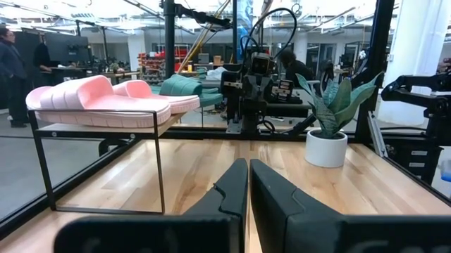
State the distance between the gripper fingertips and the white pot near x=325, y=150. Roughly 44.0 centimetres.
